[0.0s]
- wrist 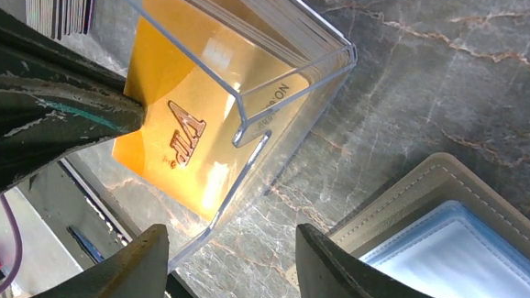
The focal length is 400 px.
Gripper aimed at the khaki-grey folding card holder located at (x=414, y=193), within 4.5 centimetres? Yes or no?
No
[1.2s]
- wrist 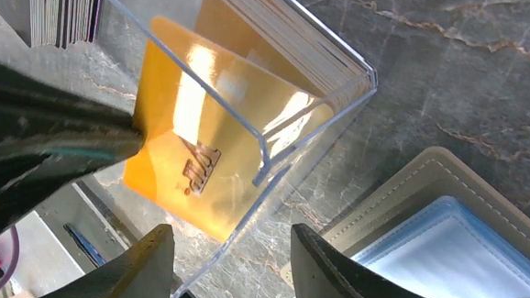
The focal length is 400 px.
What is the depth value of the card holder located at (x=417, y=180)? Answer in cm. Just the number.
12.4
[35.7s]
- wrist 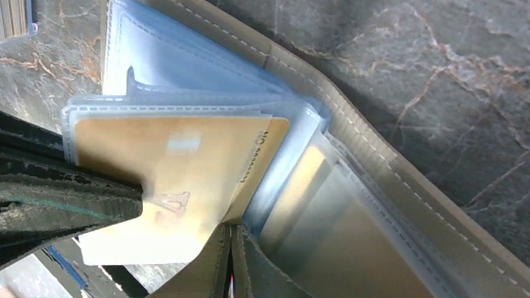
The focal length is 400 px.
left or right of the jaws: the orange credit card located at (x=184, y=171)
left
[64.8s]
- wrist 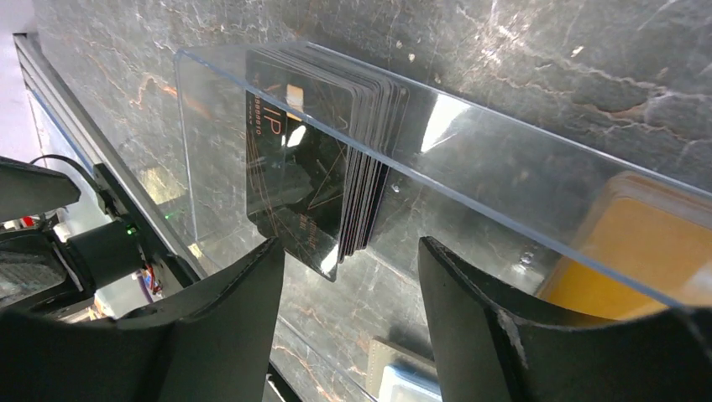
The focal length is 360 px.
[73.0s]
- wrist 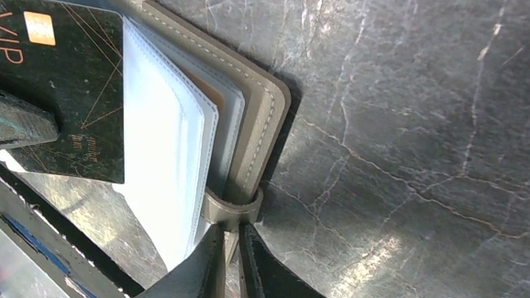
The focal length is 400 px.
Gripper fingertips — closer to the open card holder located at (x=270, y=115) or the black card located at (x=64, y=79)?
open card holder
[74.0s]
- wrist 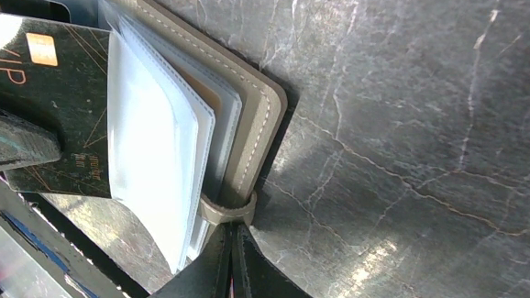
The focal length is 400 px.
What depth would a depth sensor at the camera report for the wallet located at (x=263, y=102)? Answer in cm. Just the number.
11.1
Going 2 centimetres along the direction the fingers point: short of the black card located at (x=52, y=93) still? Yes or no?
Yes
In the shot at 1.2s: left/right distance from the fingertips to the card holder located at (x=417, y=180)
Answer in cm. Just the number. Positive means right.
+5.8
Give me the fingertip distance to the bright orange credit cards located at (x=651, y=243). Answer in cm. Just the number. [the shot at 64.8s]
9.8
